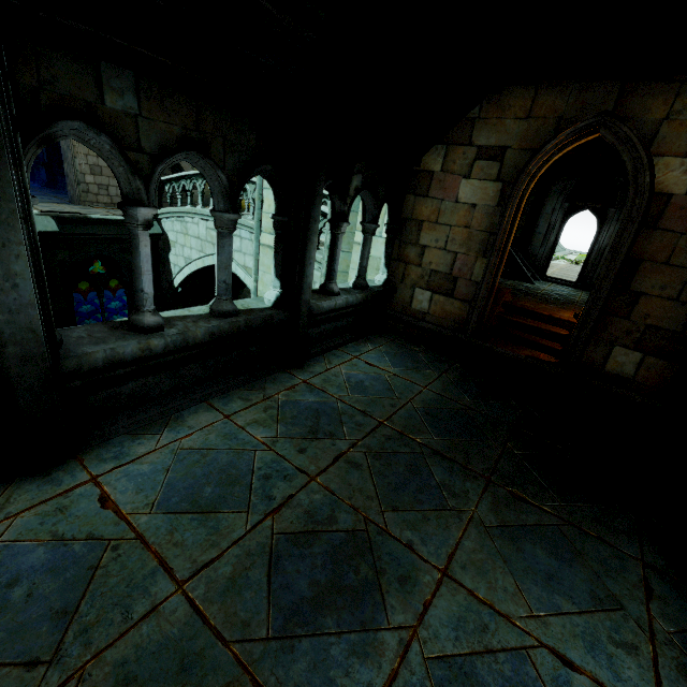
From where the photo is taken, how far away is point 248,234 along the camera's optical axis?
10625mm

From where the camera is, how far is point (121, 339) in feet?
11.2

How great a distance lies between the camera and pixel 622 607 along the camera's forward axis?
8.75 feet

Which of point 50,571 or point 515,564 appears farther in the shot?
point 515,564

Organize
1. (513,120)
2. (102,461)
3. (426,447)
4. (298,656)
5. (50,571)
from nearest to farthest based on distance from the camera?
(298,656)
(50,571)
(102,461)
(426,447)
(513,120)

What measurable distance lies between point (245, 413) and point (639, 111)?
6858 millimetres

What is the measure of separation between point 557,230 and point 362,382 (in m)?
10.5

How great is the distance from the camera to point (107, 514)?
107 inches

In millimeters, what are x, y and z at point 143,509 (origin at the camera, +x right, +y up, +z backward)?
(-1644, -1362, -2820)

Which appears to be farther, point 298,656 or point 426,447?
point 426,447

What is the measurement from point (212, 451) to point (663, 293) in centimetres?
666

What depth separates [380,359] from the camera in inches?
247

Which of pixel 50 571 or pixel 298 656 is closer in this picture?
pixel 298 656

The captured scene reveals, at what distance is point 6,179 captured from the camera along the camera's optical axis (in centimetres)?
226

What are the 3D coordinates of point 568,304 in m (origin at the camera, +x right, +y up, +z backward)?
(5.72, 1.00, -8.73)

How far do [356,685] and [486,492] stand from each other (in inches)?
85.6

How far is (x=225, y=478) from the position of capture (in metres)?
3.24

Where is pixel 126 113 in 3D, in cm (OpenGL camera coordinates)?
(-181, 192, -287)

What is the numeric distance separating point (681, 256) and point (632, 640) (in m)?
5.08

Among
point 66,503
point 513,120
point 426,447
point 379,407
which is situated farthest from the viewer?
point 513,120

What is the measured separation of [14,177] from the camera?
2.31 m

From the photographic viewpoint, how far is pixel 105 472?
10.2 feet

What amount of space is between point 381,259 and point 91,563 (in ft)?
22.8
